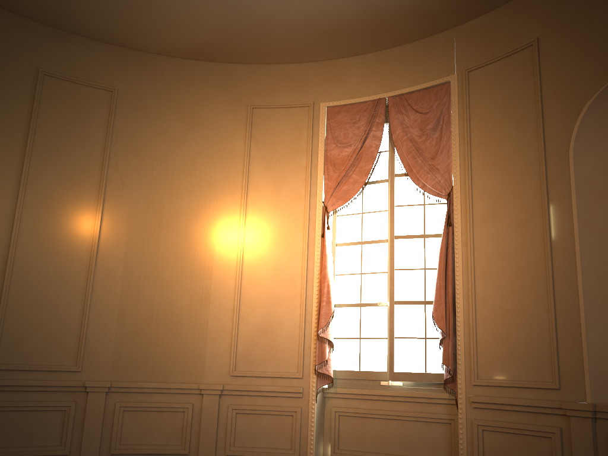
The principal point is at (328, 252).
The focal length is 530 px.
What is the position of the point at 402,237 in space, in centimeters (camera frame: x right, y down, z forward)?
(70, -14, 497)

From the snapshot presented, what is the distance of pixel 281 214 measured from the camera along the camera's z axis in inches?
209

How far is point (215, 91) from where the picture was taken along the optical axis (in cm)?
562

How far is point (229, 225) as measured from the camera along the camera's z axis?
5315 millimetres

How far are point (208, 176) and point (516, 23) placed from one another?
10.5 feet

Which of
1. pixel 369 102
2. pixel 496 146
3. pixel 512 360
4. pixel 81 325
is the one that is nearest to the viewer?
pixel 512 360

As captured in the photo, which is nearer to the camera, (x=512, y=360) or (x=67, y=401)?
(x=512, y=360)

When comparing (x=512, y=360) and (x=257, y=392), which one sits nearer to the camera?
(x=512, y=360)

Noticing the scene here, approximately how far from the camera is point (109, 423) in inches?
187

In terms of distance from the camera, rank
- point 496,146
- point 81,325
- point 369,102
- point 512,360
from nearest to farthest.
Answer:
point 512,360 → point 496,146 → point 81,325 → point 369,102

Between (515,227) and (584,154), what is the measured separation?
0.73m

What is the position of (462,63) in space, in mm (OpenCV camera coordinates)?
(1238, -1749, 4869)

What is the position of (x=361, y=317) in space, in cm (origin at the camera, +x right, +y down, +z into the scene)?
(32, 64, 510)

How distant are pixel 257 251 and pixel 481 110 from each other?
8.15 feet

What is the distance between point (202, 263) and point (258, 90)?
1.95 metres

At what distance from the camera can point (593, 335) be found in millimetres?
3683

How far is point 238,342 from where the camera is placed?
506 centimetres

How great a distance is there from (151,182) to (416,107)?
2.73m

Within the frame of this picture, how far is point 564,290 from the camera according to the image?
3.83 m

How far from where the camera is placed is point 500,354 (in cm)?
413

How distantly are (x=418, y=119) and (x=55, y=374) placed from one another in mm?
4060

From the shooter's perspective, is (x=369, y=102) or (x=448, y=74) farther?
(x=369, y=102)

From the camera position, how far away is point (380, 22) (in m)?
4.96
